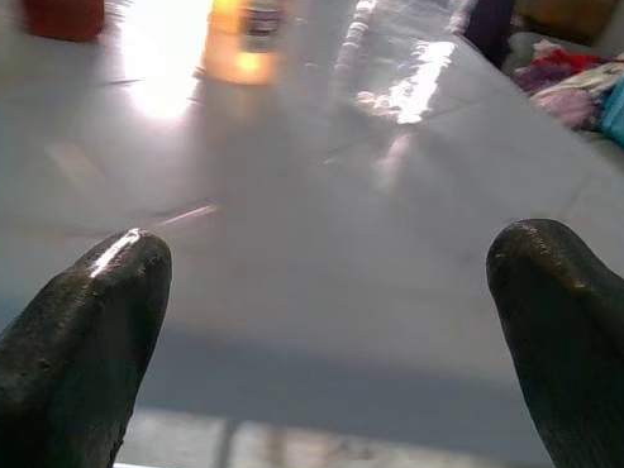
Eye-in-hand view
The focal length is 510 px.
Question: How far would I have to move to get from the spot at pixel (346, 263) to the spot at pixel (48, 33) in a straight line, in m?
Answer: 0.248 meters

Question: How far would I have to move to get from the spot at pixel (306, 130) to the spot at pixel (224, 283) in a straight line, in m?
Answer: 0.156 meters

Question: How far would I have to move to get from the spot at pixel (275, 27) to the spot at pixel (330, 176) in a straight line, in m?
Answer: 0.119 meters

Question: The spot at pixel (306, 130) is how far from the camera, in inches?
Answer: 12.3 inches

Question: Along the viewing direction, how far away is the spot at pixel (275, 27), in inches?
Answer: 12.7 inches

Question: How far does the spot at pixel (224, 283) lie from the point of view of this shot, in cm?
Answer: 18.2 centimeters

